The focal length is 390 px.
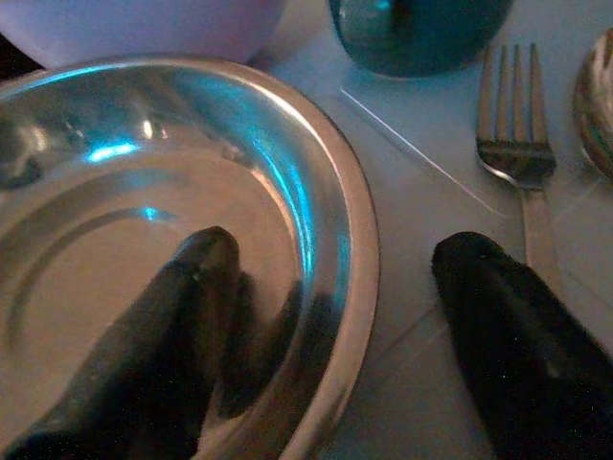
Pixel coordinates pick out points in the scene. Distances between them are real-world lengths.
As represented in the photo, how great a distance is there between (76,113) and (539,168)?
0.151 m

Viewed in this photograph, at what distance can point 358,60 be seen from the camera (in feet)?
0.460

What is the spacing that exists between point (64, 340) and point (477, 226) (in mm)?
120

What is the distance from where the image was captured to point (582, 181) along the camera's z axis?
0.366 feet

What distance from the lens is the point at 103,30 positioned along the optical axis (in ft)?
0.424

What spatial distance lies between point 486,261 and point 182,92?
0.108 meters

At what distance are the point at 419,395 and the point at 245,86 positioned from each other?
0.320ft

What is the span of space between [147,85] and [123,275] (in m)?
0.064

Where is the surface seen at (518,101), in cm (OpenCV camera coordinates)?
(7.0, -4.0, 12.9)

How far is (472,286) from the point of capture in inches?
3.02

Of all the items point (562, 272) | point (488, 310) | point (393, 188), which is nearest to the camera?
point (488, 310)

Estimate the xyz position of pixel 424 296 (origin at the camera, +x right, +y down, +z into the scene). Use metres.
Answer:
(0.029, 0.018, 0.097)

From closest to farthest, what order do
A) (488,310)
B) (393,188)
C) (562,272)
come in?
(488,310)
(562,272)
(393,188)

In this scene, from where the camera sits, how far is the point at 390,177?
0.406ft

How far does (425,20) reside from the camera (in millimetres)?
120

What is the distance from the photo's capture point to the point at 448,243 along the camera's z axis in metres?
0.093

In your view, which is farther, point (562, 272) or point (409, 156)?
point (409, 156)

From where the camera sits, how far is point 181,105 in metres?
0.135

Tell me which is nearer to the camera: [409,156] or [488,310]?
[488,310]

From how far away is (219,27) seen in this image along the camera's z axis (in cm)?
14.1

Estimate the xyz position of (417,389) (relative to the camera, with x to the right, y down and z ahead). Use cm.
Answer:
(2.4, 3.6, 8.4)

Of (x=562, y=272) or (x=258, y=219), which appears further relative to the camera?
(x=258, y=219)

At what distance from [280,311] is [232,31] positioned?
10.5 centimetres
